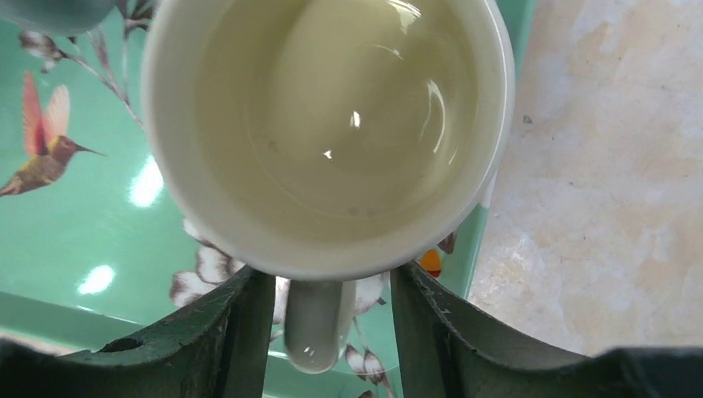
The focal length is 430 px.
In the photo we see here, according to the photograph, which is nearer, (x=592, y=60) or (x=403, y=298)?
(x=403, y=298)

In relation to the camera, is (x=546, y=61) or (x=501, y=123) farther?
(x=546, y=61)

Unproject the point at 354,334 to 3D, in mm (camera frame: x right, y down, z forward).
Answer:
(1, 64, 203)

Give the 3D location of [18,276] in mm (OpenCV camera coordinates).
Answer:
(-177, 41, 223)

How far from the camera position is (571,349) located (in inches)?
7.68

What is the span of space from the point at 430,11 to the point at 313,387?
168mm

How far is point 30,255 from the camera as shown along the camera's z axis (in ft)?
0.721

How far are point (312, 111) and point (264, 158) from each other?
0.021 metres

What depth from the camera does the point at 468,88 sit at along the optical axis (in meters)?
0.116

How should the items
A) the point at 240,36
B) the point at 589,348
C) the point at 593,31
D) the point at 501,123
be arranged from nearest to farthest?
1. the point at 501,123
2. the point at 240,36
3. the point at 593,31
4. the point at 589,348

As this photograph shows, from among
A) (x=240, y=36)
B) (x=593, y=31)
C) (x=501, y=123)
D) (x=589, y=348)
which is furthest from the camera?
(x=589, y=348)

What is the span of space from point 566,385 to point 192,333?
0.061 meters

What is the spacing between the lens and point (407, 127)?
0.134m

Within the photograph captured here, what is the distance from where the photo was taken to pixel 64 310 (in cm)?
22.2

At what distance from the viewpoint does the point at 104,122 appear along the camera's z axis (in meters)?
0.200

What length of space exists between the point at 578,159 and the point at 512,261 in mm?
51

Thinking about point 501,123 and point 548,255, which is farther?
point 548,255

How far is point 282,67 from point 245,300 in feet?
0.237

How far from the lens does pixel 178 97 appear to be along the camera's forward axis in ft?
0.364

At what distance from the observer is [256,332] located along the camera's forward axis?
107mm

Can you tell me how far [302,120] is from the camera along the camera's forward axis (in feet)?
0.444

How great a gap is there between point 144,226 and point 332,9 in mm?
142

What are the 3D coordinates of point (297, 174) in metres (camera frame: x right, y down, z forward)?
(-0.017, -0.008, 0.135)
